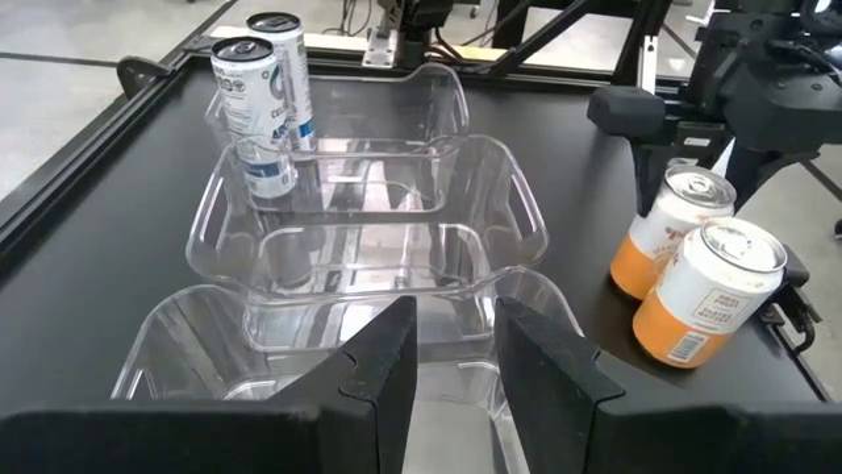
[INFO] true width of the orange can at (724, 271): 7 centimetres
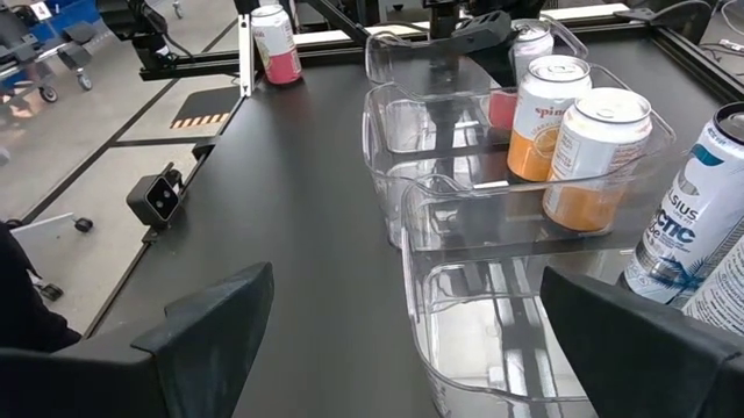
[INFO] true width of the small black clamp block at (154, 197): 5 centimetres
